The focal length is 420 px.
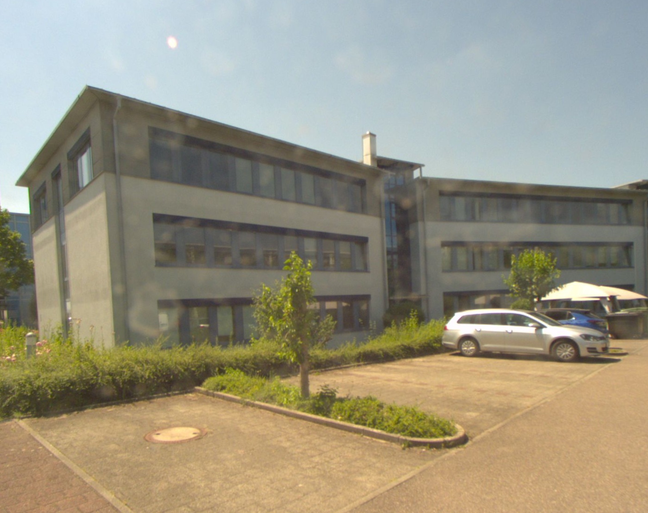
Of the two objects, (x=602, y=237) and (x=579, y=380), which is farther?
(x=602, y=237)

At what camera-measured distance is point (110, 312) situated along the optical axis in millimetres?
14349

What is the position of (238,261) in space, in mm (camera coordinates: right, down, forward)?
(-3707, 249, 18270)

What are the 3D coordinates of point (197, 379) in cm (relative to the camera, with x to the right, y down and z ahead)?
(-251, 242, 799)

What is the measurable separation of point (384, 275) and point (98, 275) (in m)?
15.1

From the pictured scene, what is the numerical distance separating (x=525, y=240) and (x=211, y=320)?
2249cm

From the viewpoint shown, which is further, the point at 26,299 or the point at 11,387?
the point at 26,299

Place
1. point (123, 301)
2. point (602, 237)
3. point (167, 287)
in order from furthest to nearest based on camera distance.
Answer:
point (602, 237) > point (167, 287) > point (123, 301)

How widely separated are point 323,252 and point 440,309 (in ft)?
31.2

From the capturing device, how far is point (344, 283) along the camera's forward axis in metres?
22.5

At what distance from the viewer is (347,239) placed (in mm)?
22982

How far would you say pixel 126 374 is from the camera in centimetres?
720

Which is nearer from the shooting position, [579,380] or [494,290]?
[579,380]

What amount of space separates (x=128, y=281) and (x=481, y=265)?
23.1 metres

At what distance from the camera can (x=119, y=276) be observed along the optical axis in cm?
1460

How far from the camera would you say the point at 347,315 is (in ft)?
76.9

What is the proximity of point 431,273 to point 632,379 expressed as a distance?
58.1 feet

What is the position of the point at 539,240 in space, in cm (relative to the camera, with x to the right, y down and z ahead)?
(1471, -94, 3003)

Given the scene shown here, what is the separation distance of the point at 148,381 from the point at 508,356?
32.2ft

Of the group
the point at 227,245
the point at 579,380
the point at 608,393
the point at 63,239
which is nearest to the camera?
the point at 608,393

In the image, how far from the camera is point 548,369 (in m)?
11.0

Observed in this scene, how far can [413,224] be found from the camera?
27.4 meters

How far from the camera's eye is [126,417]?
634 centimetres
